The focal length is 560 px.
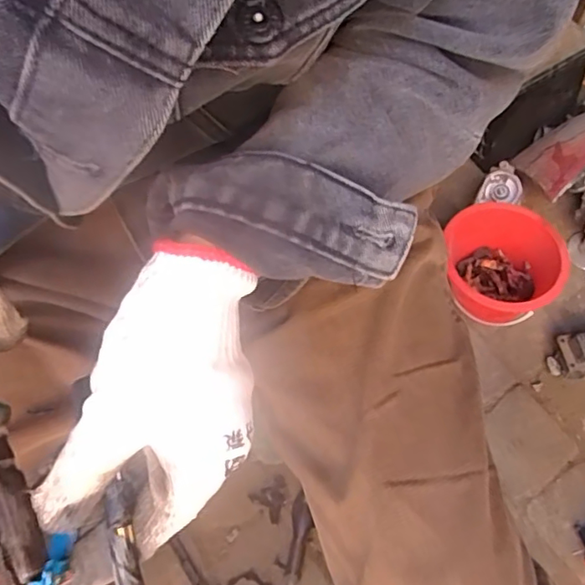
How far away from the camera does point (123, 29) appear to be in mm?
167

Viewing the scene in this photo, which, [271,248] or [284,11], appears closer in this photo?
[284,11]

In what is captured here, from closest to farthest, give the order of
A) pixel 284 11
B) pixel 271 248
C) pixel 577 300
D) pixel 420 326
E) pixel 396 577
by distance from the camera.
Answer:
1. pixel 284 11
2. pixel 271 248
3. pixel 396 577
4. pixel 420 326
5. pixel 577 300

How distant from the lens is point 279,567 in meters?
0.745

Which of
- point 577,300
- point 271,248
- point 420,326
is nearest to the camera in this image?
point 271,248

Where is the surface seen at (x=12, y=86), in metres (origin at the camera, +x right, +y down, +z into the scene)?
(-0.085, -0.065, 0.184)

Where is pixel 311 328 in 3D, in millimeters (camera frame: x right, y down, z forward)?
(18, 25, 425)

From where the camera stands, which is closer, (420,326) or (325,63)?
(325,63)

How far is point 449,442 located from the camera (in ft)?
1.256

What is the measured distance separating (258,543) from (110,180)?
65.3 cm

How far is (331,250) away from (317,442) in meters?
0.186

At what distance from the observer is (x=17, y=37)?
0.557ft

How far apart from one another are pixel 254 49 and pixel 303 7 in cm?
2.5

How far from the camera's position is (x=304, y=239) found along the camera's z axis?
272 millimetres

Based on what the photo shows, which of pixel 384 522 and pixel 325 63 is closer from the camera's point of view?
pixel 325 63

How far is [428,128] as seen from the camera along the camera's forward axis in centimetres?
30.3

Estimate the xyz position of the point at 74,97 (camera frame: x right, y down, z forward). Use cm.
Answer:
(-6.6, -6.2, 18.3)

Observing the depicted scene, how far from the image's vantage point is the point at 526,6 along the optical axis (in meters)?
0.250

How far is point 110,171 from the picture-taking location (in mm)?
217

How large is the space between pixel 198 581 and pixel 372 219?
0.633 metres

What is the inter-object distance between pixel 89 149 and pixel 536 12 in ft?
0.692

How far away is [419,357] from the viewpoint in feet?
1.340
